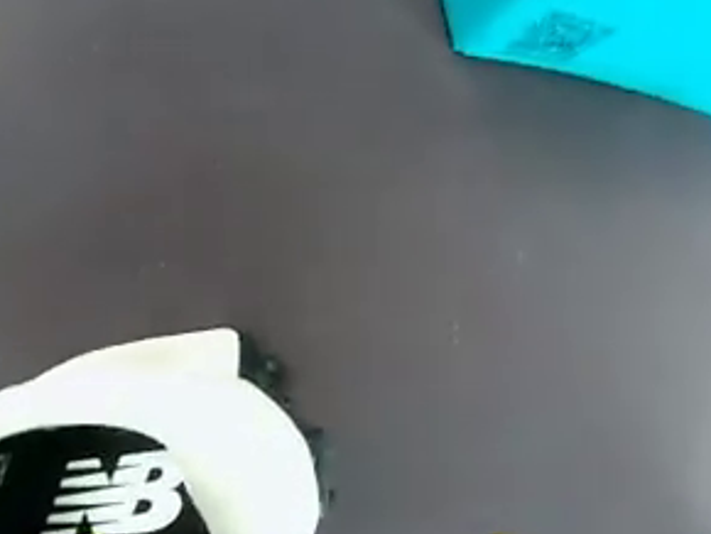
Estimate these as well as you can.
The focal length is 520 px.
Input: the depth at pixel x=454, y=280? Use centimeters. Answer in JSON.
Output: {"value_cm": 23.3}
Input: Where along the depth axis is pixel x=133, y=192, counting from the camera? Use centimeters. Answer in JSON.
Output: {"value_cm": 19.8}
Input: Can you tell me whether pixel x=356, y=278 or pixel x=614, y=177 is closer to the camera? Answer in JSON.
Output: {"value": "pixel x=356, y=278"}
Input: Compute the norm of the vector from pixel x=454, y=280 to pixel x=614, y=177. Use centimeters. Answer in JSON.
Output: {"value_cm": 12.4}
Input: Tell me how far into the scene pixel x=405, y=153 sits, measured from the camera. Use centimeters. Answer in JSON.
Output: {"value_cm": 23.2}
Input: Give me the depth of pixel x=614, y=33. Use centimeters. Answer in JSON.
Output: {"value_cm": 20.8}
